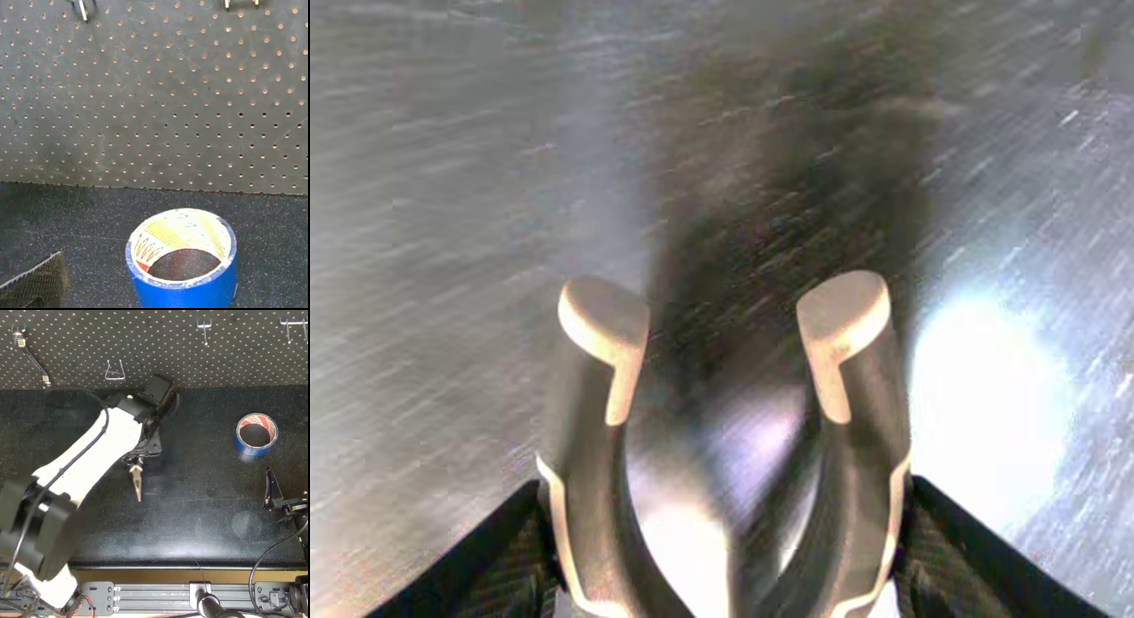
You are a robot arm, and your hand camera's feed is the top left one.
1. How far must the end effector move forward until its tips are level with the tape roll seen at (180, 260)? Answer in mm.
Roughly 137 mm.
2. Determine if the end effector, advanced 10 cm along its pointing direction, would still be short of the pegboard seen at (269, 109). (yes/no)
Yes.
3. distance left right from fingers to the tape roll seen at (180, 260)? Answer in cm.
1.9 cm left.
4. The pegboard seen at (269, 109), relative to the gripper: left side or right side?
Right.
